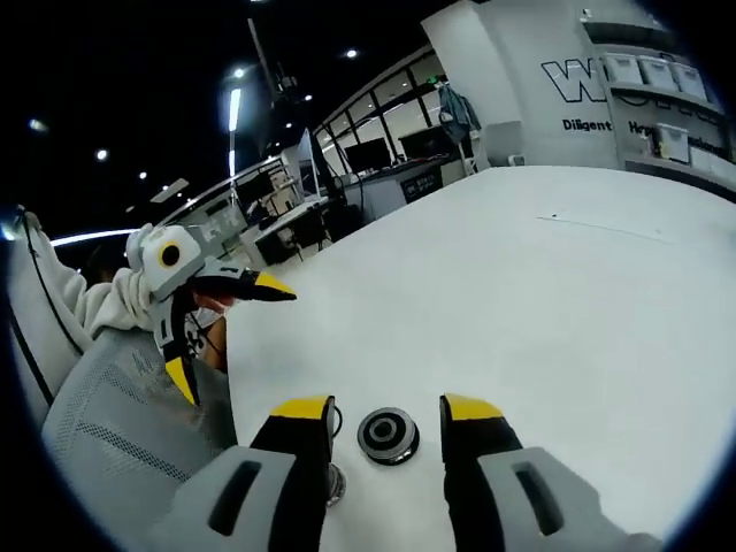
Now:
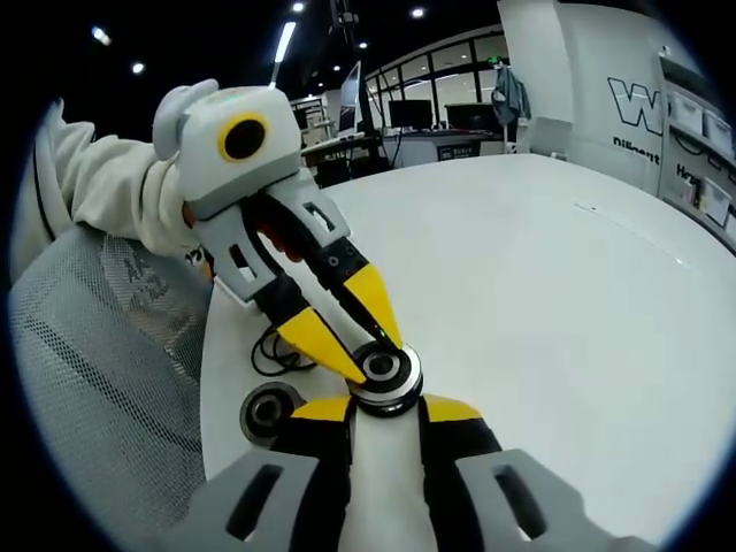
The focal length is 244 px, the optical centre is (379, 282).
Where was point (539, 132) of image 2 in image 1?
[493, 140]
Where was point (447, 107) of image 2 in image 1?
[401, 140]
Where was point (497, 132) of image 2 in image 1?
[453, 152]
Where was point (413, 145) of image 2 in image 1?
[377, 187]
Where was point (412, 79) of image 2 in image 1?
[362, 119]
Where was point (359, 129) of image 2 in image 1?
[322, 194]
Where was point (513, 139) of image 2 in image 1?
[470, 154]
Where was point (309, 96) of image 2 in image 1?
[269, 157]
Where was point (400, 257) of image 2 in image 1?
[383, 326]
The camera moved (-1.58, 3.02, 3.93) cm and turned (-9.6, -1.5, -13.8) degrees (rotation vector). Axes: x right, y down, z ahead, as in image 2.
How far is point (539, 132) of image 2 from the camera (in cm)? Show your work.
Match in image 1: (493, 140)
Lens distortion: too large to triangulate
Depth: about 151.3 cm
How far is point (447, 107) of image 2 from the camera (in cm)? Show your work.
Match in image 1: (401, 140)
Lens distortion: too large to triangulate
Depth: about 249.1 cm
